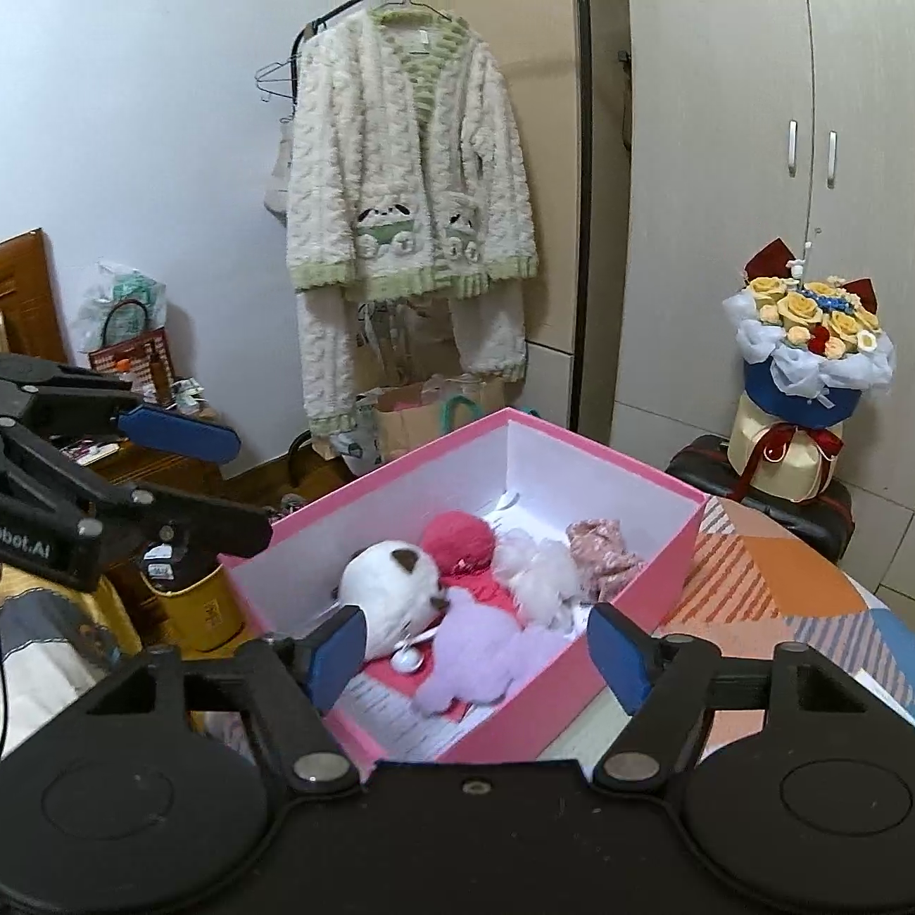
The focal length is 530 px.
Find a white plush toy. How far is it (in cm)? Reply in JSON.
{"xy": [391, 583], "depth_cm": 35.3}
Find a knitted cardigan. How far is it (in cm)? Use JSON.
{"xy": [407, 192], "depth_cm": 89.3}
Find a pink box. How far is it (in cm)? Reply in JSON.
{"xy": [564, 478], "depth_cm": 45.8}
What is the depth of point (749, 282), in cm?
65.5
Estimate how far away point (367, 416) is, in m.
1.392
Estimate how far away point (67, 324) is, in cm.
102.9
